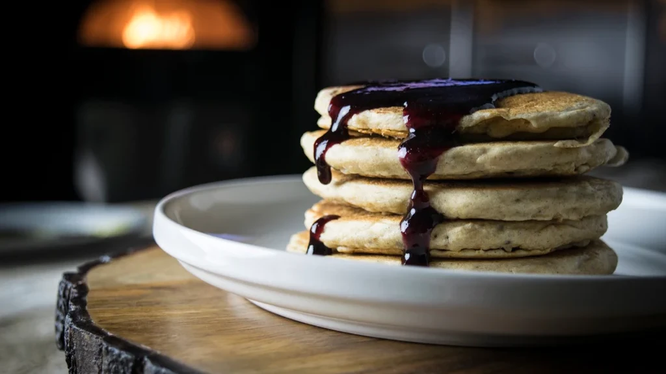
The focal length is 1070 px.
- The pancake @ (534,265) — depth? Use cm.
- 37.8 cm, roughly.
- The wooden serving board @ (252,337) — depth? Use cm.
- 35.5 cm, roughly.
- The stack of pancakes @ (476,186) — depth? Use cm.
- 37.5 cm, roughly.
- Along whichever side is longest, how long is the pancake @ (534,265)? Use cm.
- 11.9 cm.
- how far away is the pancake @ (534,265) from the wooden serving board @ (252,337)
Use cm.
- My estimate is 10.4 cm.
